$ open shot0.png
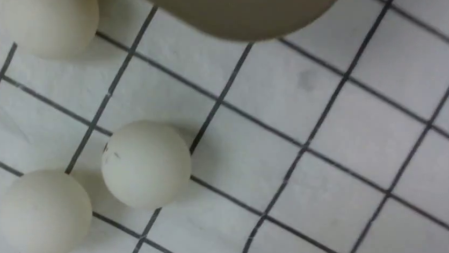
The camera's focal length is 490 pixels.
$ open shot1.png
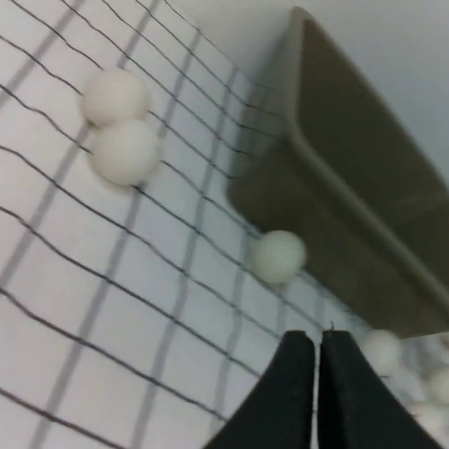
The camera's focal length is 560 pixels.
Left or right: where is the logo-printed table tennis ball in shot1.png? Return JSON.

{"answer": "left"}

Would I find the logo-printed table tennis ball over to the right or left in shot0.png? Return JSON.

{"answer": "left"}

